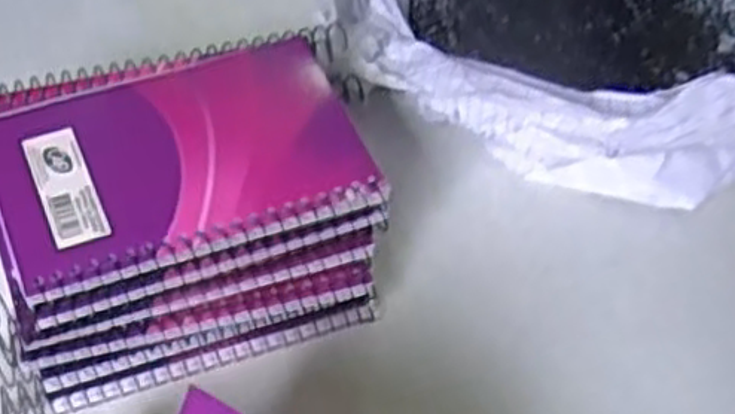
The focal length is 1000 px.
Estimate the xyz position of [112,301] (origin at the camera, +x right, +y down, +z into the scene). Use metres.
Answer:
(-0.086, 0.032, 0.327)

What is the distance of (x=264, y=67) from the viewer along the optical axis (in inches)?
14.97

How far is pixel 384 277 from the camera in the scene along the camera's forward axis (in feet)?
1.334

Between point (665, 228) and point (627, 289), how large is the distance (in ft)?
0.107

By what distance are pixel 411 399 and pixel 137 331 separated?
106 mm

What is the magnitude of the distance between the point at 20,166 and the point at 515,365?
0.199m

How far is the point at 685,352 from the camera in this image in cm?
41.1

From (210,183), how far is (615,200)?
0.178 metres

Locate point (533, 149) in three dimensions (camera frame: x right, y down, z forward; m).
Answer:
(0.064, -0.022, 0.421)

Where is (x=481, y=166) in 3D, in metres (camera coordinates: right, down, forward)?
(0.047, -0.017, 0.446)

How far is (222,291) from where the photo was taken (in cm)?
34.7

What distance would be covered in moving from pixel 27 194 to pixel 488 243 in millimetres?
188

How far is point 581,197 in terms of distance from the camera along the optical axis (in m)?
0.439

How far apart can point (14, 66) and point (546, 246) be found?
0.825ft

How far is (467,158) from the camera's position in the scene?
44.8 cm

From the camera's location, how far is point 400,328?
1.289 feet

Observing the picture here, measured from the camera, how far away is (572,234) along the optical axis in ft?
1.407

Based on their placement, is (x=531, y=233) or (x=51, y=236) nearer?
(x=51, y=236)

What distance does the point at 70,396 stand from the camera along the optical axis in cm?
34.6
